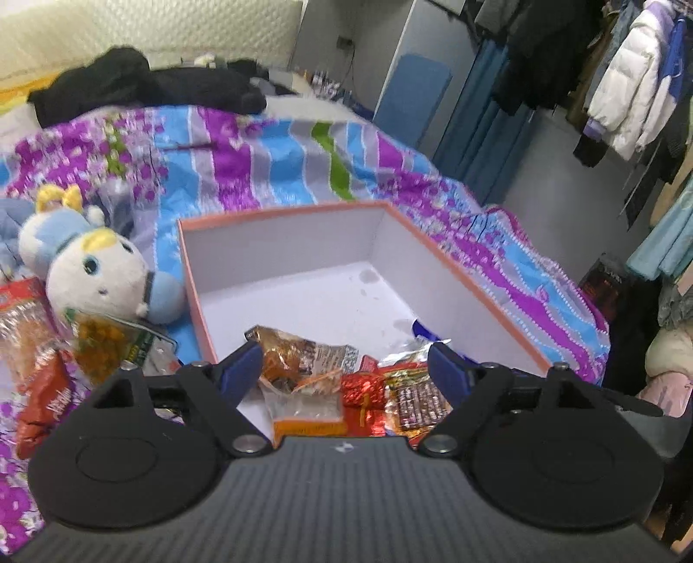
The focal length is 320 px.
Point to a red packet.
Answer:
[43,398]

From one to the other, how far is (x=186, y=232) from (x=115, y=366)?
169 millimetres

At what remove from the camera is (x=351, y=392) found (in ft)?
1.080

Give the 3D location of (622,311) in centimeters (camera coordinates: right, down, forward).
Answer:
(133.7, 19.3, 112.9)

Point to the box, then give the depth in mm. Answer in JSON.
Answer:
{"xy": [454, 277], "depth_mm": 401}

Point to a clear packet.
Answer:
(302,402)

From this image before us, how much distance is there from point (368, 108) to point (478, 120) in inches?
33.12

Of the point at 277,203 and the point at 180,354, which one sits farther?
the point at 277,203

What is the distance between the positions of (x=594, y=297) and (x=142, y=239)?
1.746 m

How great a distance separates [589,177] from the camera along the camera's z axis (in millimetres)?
1551

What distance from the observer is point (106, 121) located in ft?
1.469

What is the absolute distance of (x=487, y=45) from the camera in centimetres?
168.2

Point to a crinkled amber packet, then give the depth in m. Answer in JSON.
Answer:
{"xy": [298, 351], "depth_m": 0.331}

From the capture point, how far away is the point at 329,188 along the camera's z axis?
0.701m

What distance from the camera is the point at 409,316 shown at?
0.476 metres

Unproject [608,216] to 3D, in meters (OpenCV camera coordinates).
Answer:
(1.633, -0.341, 1.500)

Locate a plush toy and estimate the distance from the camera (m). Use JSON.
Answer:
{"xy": [99, 268], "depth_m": 0.264}

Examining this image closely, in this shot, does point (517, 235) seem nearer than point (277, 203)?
No

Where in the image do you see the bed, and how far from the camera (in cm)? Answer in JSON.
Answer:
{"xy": [268, 160], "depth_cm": 61.0}

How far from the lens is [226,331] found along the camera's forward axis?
377 mm

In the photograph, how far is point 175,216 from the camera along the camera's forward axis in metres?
0.477

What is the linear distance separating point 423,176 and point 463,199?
5.18 inches
